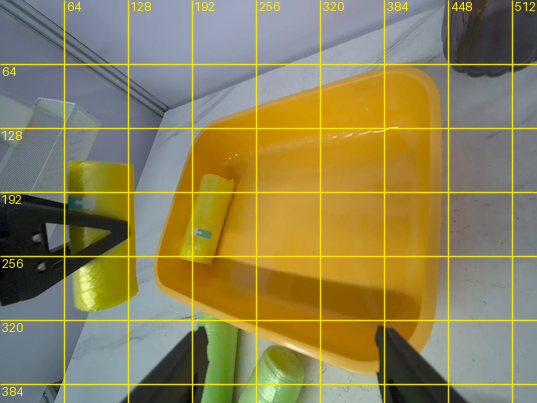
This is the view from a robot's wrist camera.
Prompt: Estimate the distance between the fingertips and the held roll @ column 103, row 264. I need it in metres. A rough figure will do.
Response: 0.22 meters.

